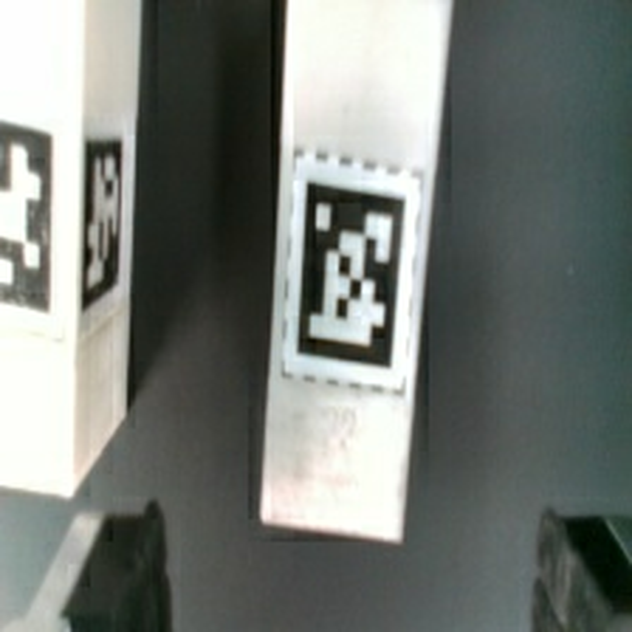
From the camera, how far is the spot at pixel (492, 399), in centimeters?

About 12.6 cm.

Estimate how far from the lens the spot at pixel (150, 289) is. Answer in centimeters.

About 11.8 cm.

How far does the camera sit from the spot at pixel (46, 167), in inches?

The depth is 3.3 in.

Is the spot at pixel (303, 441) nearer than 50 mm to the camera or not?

no

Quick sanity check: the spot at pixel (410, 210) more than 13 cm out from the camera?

no

